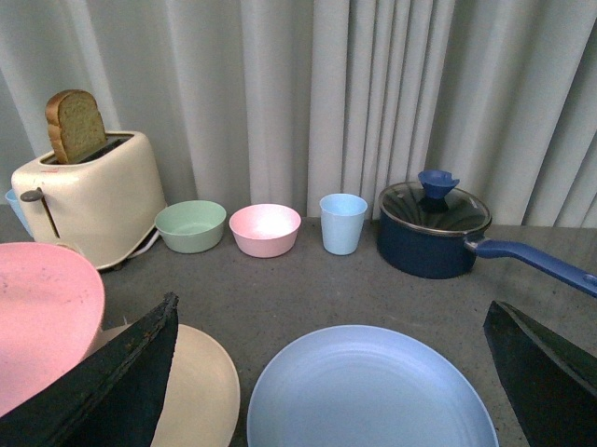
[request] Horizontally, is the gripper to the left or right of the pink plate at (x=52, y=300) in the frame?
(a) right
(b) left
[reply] a
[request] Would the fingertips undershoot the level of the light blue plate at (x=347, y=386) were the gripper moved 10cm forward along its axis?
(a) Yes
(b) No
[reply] a
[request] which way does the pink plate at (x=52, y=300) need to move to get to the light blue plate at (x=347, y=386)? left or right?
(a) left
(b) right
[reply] b
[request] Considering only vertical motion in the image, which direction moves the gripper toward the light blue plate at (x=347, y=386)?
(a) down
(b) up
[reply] a
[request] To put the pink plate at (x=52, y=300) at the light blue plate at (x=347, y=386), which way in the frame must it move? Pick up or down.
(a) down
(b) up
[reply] a
